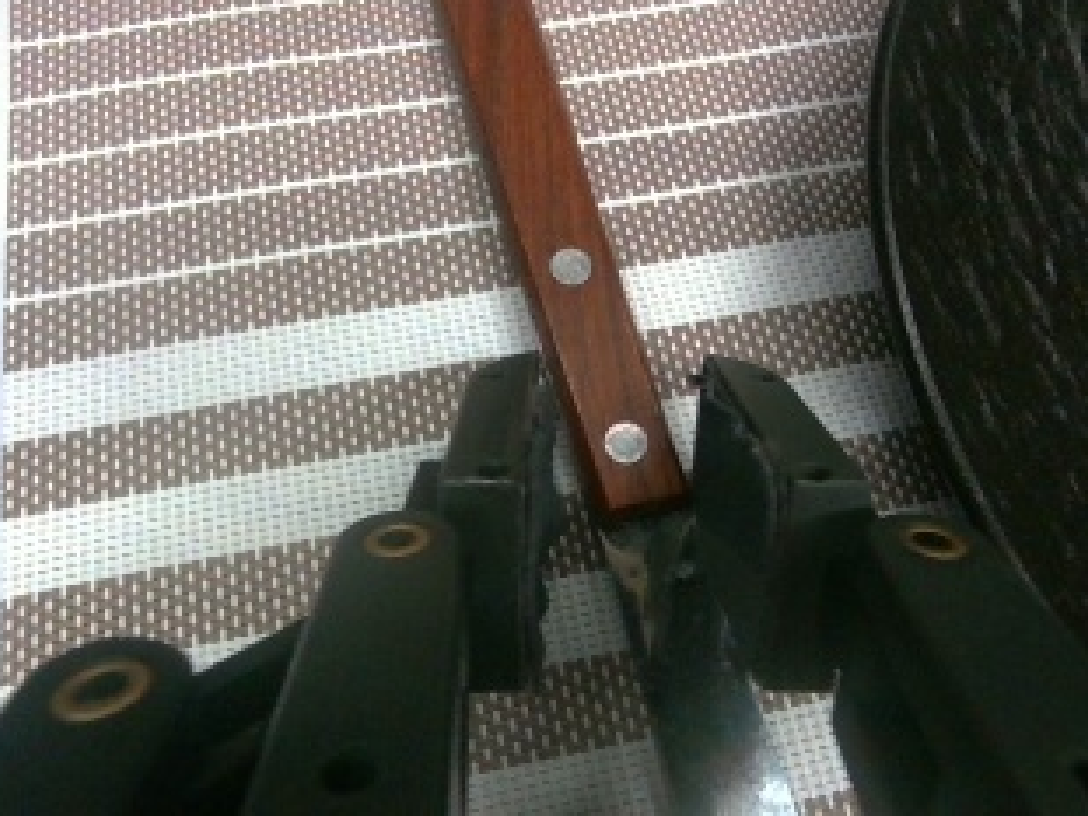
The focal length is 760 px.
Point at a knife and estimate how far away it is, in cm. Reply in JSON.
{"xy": [578, 309], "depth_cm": 11.0}
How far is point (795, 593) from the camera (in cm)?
7.3
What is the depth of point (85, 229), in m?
0.123
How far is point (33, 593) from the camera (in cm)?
10.5
